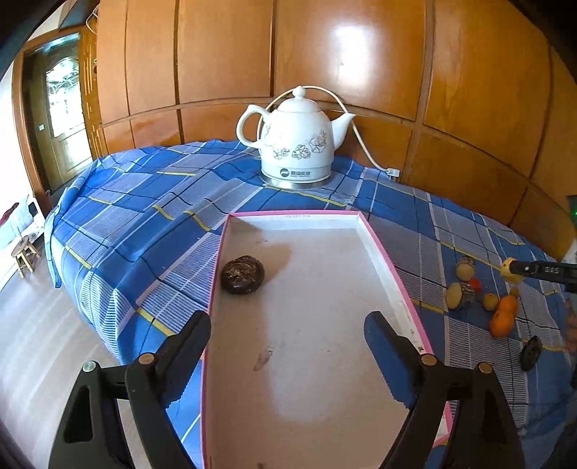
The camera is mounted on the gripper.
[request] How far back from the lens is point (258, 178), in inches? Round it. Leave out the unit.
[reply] 17
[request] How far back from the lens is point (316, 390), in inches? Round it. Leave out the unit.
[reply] 6
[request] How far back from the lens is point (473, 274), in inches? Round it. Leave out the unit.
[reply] 9
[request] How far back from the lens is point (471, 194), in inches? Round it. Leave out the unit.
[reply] 17
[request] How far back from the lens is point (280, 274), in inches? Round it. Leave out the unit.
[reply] 10
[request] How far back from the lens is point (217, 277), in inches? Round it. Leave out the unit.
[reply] 8
